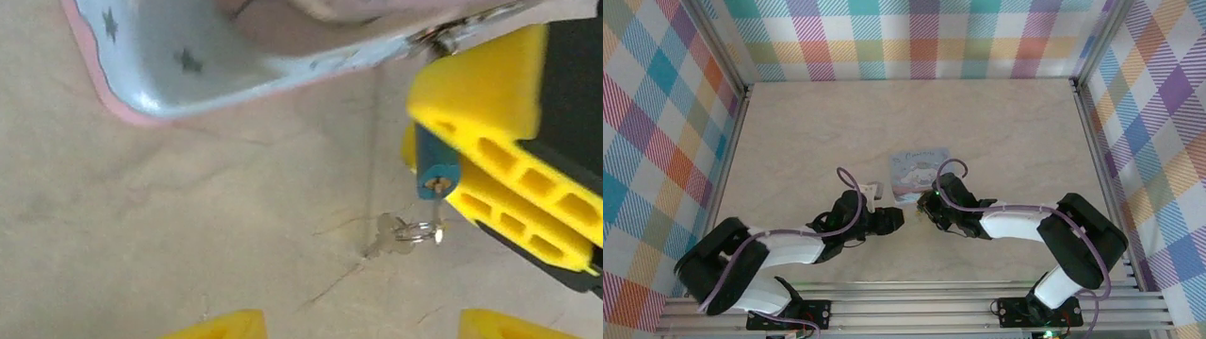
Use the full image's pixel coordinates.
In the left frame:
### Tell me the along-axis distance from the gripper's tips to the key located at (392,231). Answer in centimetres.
Around 8.0 cm.

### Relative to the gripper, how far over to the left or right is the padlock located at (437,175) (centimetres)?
Right by 2.2 cm.

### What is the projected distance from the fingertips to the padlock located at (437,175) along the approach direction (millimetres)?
Around 55 mm.

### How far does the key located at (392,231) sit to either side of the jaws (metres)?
Right by 0.012 m.

